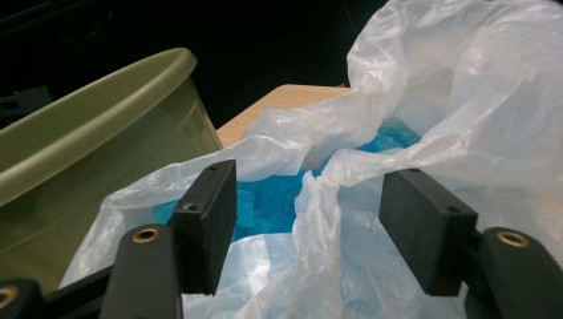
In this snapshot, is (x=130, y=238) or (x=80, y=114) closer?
(x=130, y=238)

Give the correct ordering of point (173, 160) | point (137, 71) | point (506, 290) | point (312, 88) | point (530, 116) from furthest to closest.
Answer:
point (312, 88) → point (137, 71) → point (173, 160) → point (530, 116) → point (506, 290)

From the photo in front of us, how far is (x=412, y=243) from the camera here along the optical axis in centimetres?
8.0

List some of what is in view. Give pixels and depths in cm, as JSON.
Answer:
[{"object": "bin", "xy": [85, 133], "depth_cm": 13.5}, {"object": "bag", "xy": [400, 120], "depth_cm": 15.0}]

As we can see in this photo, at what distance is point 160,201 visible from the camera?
0.12 metres

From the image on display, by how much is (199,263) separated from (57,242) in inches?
4.65

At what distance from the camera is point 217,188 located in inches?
3.27

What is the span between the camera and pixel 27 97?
1.049ft

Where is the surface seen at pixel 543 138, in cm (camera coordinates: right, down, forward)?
(8.2, -0.6, 8.9)

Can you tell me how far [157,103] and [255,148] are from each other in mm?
73

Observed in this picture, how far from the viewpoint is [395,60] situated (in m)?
0.14

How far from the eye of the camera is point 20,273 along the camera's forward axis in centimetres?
14.2

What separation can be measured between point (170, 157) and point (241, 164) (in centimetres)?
7.4

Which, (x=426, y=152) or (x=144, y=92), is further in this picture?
(x=144, y=92)

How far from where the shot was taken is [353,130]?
0.407ft

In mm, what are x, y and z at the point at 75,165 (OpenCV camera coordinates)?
(-101, 3, 140)

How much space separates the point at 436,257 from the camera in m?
0.07
